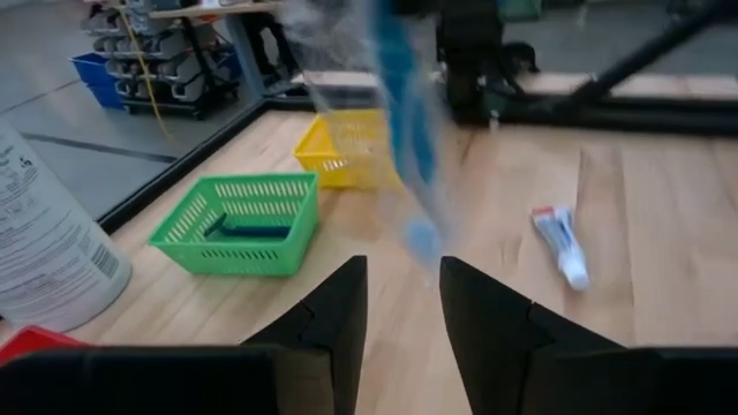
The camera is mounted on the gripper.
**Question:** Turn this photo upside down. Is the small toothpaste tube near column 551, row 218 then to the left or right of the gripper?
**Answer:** left

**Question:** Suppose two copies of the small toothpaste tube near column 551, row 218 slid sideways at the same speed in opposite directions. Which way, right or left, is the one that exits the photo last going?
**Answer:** left

